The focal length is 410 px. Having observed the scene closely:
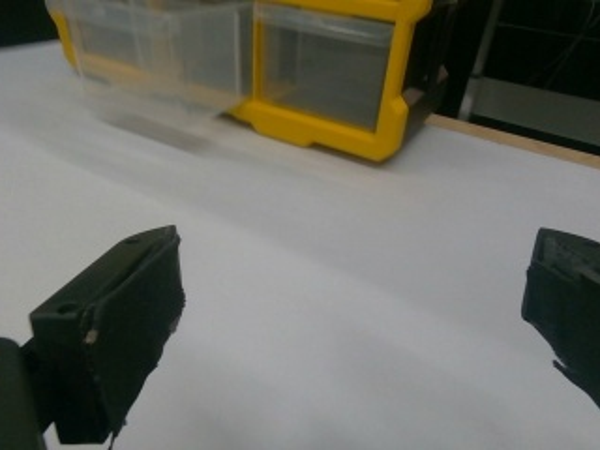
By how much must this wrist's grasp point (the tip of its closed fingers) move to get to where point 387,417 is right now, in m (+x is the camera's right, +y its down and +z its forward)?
(0.023, 0.069, 0.047)

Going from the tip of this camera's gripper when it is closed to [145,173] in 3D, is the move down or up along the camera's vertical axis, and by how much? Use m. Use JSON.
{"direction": "up", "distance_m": 0.044}

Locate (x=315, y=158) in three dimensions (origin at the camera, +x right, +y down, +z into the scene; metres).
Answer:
(0.014, -0.056, 0.342)

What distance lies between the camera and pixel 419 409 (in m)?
0.16

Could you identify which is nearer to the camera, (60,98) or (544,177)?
(544,177)

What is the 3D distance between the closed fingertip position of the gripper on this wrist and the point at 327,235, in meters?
0.14

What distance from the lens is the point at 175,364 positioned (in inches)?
6.81

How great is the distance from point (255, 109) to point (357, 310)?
8.86 inches

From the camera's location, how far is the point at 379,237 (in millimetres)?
257

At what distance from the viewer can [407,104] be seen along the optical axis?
312mm

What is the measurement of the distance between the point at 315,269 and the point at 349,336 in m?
0.05

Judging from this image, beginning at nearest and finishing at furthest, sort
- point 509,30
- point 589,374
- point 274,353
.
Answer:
point 589,374
point 274,353
point 509,30

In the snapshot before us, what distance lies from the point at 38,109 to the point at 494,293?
413 millimetres

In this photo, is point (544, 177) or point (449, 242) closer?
point (449, 242)

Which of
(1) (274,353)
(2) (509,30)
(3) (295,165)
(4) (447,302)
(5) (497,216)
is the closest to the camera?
(1) (274,353)

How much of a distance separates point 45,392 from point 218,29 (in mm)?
294

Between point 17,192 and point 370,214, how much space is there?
233 mm

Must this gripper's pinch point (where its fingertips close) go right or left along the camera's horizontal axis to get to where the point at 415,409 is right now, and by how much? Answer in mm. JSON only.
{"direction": "right", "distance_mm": 35}

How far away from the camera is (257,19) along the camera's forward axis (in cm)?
32.2

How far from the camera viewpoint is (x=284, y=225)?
25.9 cm

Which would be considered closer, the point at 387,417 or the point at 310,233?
the point at 387,417

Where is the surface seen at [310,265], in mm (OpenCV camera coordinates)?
(6, 23, 230)

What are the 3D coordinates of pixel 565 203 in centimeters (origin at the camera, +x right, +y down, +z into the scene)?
(20.3, -1.6, 30.5)

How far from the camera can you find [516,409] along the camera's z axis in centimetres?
16.4

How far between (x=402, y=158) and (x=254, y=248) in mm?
178

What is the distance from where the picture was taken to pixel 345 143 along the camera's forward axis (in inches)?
13.05

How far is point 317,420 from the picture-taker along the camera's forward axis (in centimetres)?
15.6
